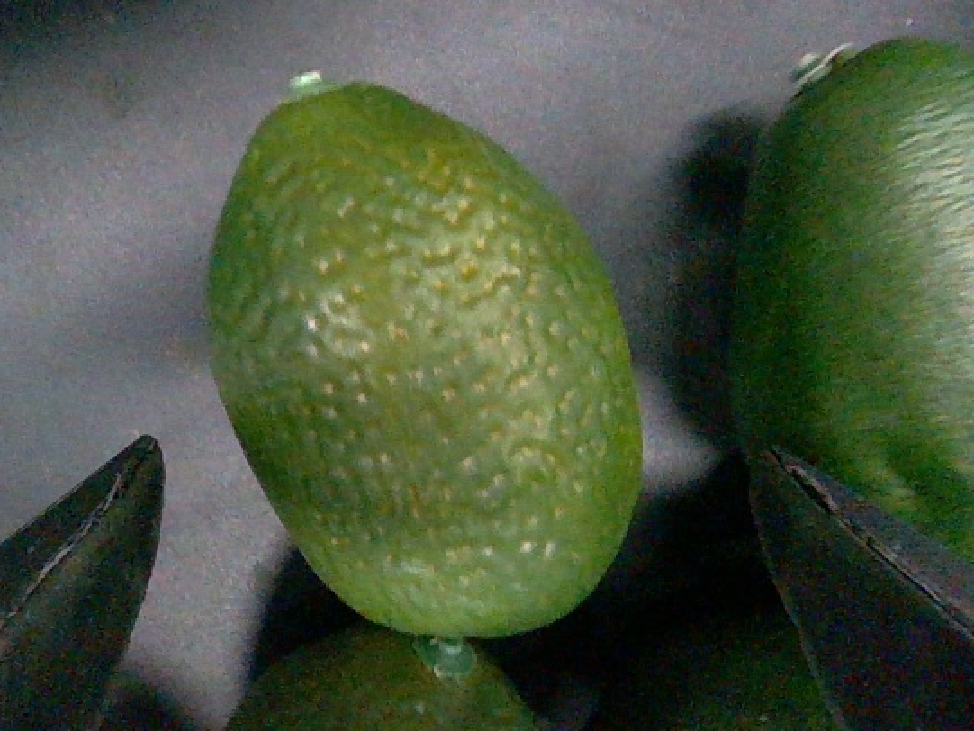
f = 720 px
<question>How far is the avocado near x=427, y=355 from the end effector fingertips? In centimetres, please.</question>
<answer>2.8</answer>
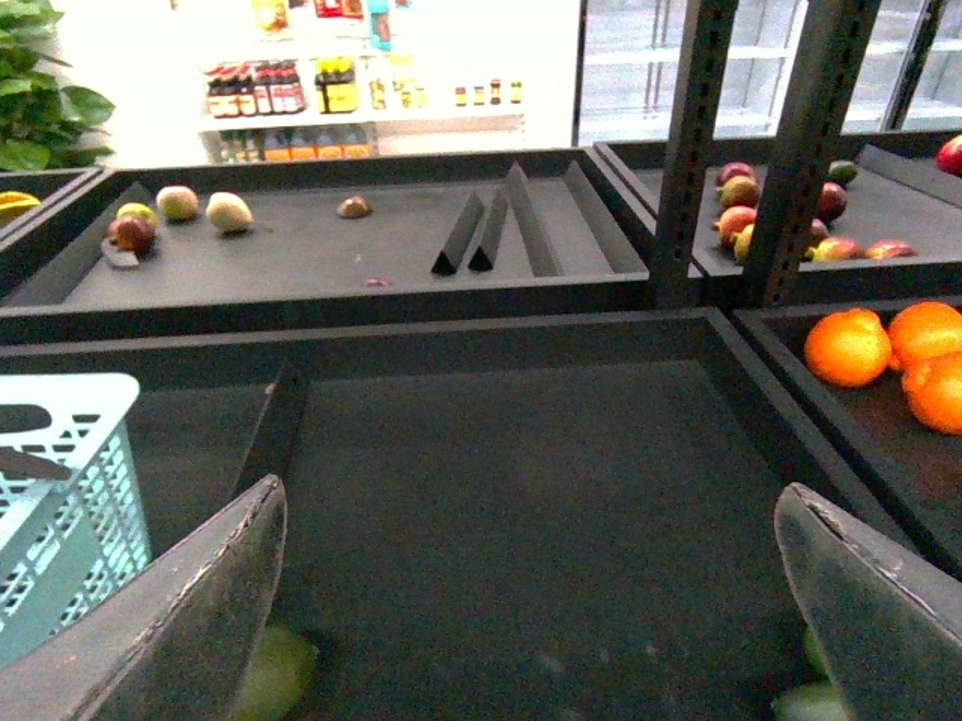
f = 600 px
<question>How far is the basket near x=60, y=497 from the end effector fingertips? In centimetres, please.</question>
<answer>39.8</answer>
